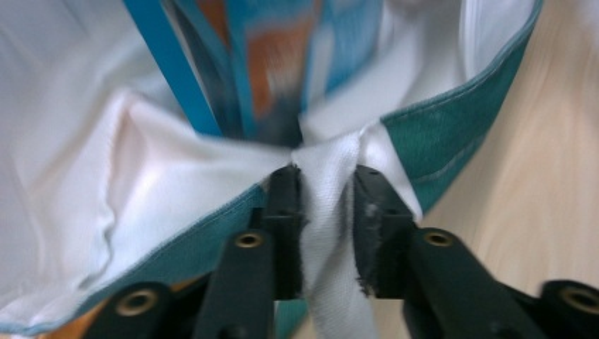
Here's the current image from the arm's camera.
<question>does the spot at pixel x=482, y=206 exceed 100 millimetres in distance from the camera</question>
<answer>Yes</answer>
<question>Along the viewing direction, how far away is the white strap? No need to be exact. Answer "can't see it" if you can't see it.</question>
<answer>95 millimetres</answer>
